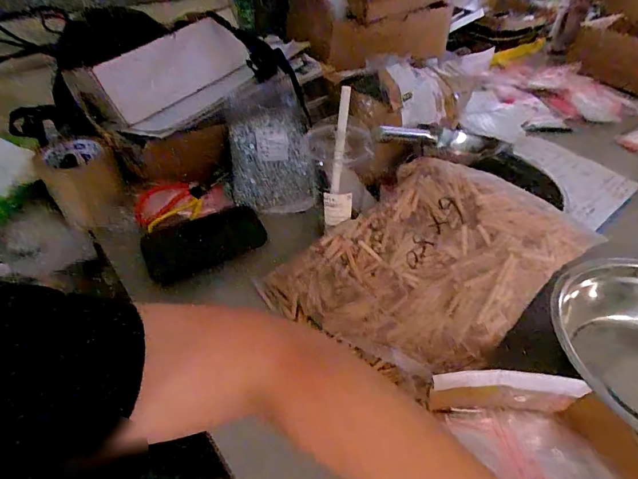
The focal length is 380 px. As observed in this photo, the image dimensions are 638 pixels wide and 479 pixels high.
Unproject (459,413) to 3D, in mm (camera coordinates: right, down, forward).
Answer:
(144, 178, 392)

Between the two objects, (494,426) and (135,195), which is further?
(135,195)

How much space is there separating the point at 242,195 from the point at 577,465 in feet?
1.71

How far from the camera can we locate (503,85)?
998 mm

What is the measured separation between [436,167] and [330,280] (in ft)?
0.68

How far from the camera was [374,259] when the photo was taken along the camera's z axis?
49.8 centimetres

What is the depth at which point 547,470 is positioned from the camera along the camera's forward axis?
34.5cm

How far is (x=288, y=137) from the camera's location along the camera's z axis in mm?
556

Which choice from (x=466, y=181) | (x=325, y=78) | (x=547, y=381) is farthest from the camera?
(x=325, y=78)

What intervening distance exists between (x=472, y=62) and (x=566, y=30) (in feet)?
1.19

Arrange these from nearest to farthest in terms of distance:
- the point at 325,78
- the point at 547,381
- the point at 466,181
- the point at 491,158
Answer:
the point at 547,381
the point at 466,181
the point at 491,158
the point at 325,78

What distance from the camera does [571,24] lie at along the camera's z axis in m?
1.15

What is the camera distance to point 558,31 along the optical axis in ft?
3.80

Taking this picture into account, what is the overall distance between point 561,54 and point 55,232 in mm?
1416

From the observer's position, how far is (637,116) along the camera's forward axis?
931mm

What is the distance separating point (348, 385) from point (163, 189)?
1.330 feet

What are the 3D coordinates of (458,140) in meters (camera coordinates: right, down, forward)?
(0.202, -0.144, 0.554)

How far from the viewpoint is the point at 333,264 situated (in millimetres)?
502

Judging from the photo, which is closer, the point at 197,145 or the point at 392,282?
the point at 392,282

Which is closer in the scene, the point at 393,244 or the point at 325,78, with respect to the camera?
the point at 393,244

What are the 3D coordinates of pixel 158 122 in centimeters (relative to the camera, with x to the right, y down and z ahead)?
(-24.6, -17.8, 58.4)

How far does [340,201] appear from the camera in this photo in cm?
51.6

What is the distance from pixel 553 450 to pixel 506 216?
0.25m
